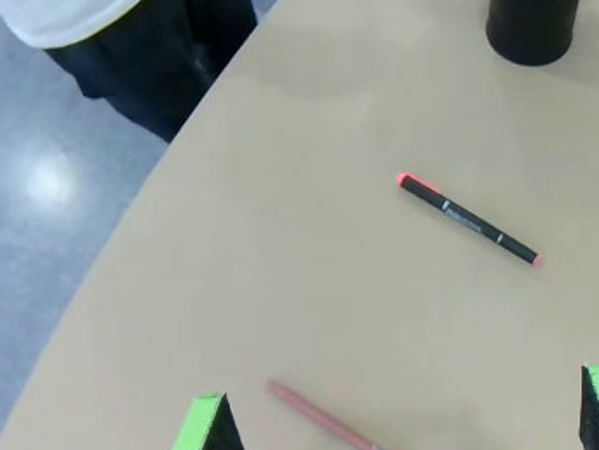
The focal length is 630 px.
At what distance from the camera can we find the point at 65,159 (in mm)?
1844

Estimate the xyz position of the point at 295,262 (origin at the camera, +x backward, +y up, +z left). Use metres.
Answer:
(-0.529, -0.031, 0.004)

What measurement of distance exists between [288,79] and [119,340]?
0.938 ft

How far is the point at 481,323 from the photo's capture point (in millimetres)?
475

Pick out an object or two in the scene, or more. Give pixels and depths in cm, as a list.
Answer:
- pink pen [345, 431]: 46.8 cm

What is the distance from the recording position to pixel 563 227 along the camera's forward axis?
1.583 ft

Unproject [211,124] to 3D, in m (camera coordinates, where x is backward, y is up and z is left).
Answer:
(-0.593, 0.094, 0.085)

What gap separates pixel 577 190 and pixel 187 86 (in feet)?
2.247

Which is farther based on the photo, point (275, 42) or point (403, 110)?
point (275, 42)

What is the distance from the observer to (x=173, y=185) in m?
0.582

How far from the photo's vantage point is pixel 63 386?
544 mm

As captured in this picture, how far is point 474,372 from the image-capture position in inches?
18.28

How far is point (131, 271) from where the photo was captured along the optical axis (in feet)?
1.848

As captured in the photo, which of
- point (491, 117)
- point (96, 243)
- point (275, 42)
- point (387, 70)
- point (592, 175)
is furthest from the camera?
point (96, 243)

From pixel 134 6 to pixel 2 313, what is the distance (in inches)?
49.67

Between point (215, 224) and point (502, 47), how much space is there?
302mm

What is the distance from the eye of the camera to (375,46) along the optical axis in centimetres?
58.0

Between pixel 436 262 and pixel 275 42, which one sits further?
pixel 275 42
